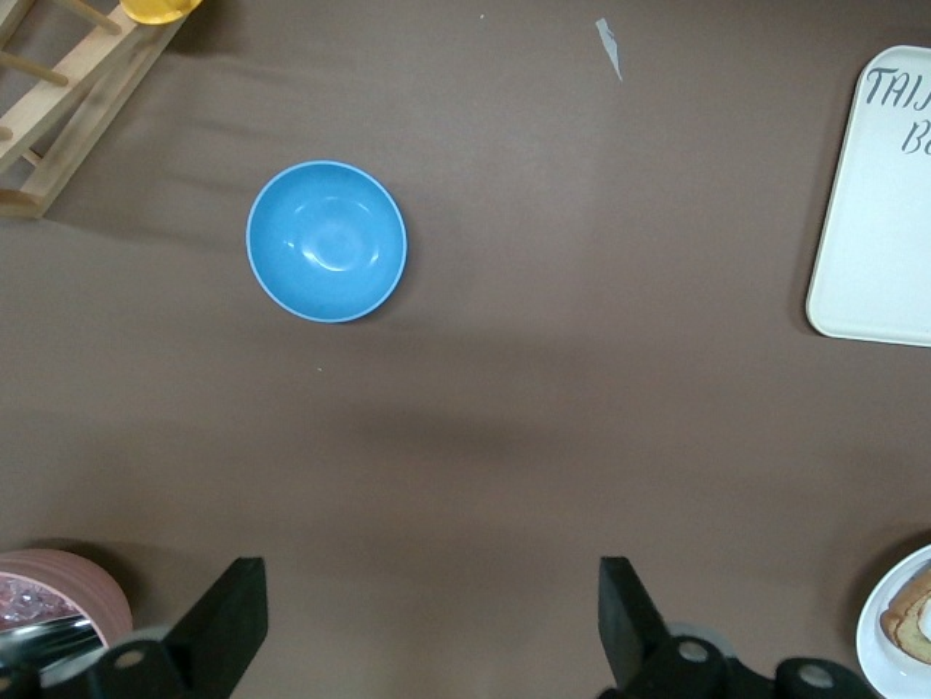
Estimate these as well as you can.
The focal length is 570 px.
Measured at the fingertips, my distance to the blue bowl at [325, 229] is 404 millimeters.
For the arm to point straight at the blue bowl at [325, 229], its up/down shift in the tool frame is 146 millimeters up.
